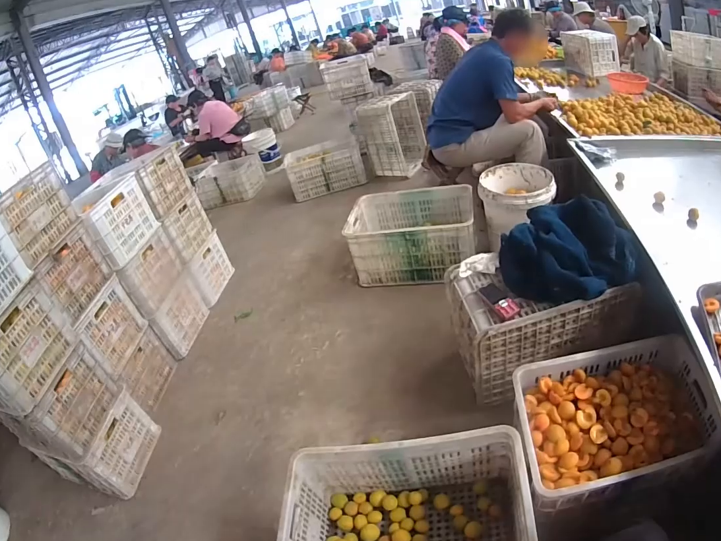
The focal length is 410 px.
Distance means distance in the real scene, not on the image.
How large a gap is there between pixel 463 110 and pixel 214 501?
184.5 cm

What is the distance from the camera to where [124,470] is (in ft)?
3.653

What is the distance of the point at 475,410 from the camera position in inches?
43.97

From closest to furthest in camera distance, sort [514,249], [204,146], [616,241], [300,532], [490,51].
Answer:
[300,532], [616,241], [514,249], [490,51], [204,146]

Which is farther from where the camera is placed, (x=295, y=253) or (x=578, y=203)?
(x=295, y=253)

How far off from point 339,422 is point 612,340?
35.21 inches

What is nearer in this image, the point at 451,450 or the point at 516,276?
the point at 451,450

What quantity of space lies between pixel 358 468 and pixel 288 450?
0.377 meters

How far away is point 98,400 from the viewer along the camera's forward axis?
3.597 ft

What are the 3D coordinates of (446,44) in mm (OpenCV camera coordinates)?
(630, -1630, 2539)

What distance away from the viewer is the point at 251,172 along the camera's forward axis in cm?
293.2

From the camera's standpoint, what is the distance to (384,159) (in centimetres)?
252.1

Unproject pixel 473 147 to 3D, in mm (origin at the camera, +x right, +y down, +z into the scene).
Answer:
(509, -556, 1715)

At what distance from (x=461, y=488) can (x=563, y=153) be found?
172.8 centimetres

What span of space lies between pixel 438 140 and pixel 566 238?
954mm

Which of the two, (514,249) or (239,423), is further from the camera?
(239,423)

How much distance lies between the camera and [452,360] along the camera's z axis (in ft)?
4.225

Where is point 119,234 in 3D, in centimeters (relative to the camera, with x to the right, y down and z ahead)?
(-94.3, -15.6, 138.9)

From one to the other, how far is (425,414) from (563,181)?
1312 millimetres

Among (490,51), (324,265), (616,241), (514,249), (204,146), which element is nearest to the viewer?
(616,241)

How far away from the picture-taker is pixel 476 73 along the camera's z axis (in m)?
1.591

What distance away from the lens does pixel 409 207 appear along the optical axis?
183.2 cm

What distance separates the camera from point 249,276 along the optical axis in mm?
2072
